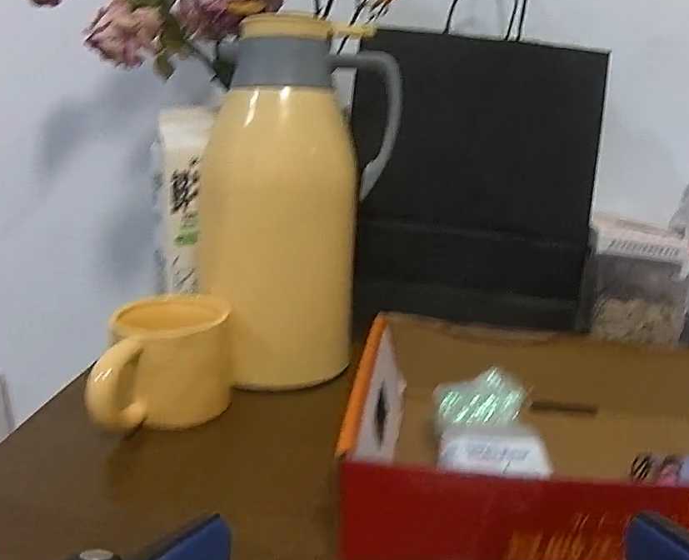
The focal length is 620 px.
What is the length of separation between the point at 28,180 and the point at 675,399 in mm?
849

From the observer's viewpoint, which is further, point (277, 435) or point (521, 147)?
point (521, 147)

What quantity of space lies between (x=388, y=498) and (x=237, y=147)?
31.1cm

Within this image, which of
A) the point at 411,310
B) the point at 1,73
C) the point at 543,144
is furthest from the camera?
the point at 1,73

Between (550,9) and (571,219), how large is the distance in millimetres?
266

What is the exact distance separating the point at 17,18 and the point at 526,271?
0.774 meters

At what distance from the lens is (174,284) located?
0.606 meters

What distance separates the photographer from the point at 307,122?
0.495 meters

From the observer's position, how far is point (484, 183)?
0.610 metres

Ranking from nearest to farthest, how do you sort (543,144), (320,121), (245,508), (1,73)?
(245,508)
(320,121)
(543,144)
(1,73)

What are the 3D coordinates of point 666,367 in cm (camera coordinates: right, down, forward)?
(27.5, 7.0, 47.8)

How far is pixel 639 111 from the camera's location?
663 millimetres

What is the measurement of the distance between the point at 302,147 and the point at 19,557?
0.358 metres

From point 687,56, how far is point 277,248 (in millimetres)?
538

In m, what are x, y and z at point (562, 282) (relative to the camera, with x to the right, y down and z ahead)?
(0.222, 0.000, 0.610)

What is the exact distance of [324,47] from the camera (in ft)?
1.644

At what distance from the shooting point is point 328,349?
1.765 ft

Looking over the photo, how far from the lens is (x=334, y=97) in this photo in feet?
1.694

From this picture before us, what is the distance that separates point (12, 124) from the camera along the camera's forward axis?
791mm

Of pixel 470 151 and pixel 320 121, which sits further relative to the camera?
pixel 470 151

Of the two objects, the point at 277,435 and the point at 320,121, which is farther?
the point at 320,121

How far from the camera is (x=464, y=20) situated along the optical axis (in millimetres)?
674

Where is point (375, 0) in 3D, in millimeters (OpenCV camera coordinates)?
(19, -235, 485)
